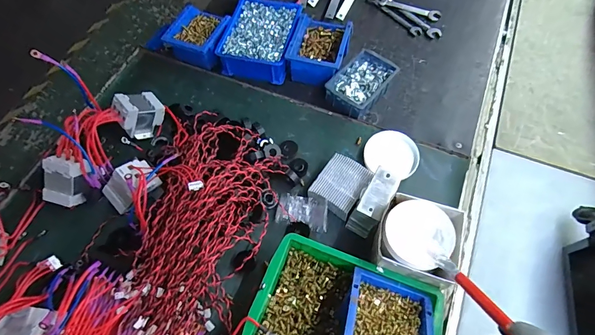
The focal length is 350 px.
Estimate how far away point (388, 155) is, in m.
0.649
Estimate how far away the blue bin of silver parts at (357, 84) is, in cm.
75.2
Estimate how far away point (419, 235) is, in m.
0.487
